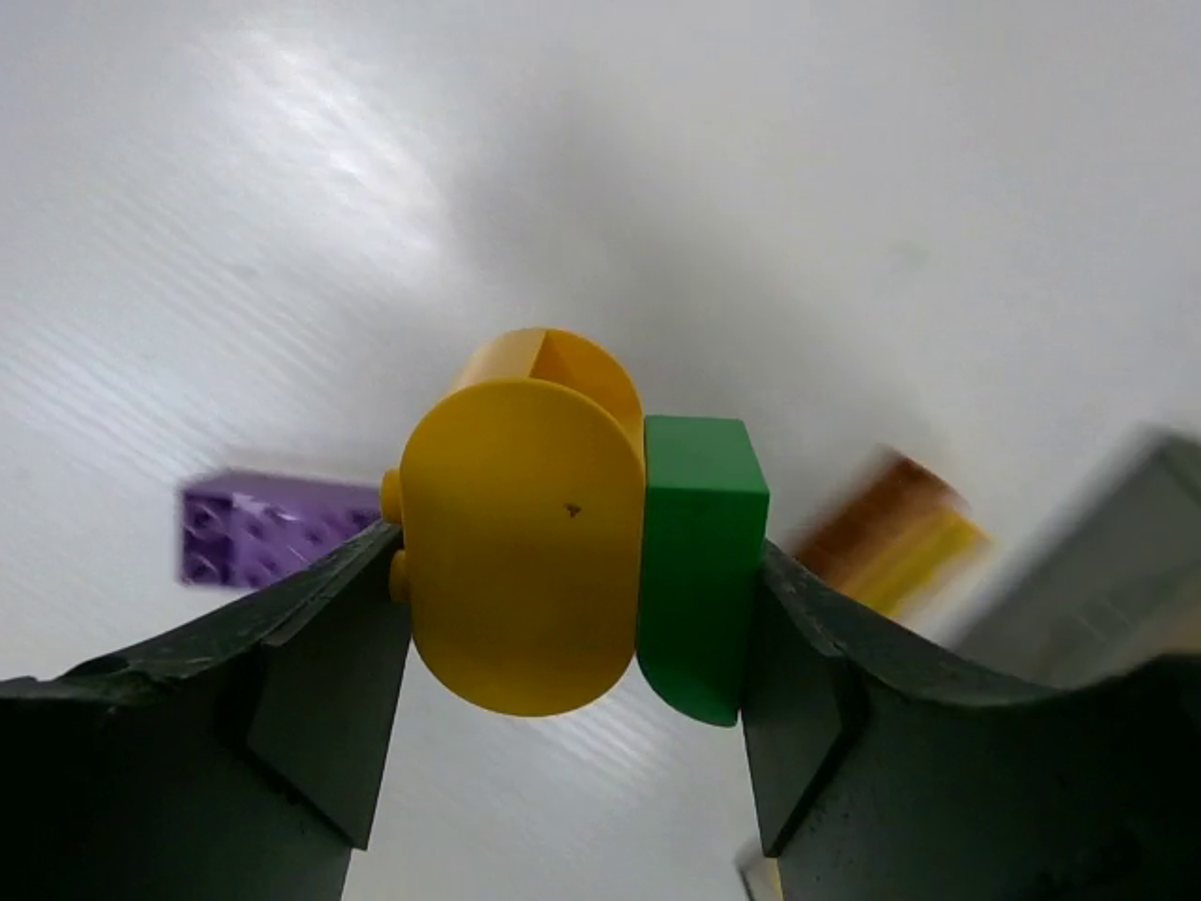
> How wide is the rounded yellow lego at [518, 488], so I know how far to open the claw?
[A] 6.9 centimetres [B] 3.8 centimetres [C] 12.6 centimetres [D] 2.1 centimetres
[B] 3.8 centimetres
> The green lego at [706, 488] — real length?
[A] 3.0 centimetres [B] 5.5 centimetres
[B] 5.5 centimetres
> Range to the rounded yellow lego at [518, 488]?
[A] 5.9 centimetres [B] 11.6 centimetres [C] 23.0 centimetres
[B] 11.6 centimetres
